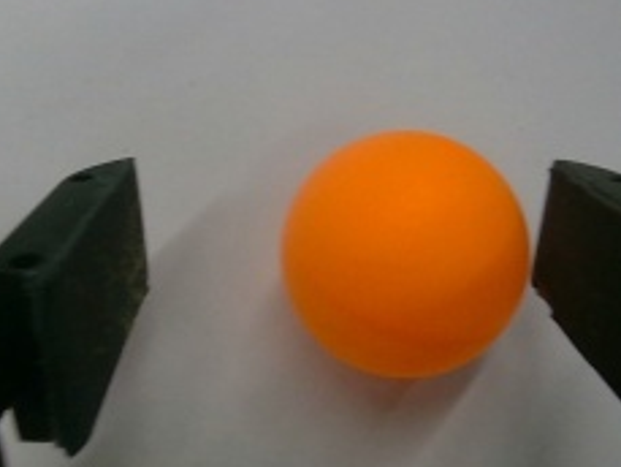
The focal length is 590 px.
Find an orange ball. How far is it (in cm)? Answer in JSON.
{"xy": [402, 253], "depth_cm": 7.9}
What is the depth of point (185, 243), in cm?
11.4
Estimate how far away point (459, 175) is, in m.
0.08
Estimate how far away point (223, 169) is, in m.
0.12
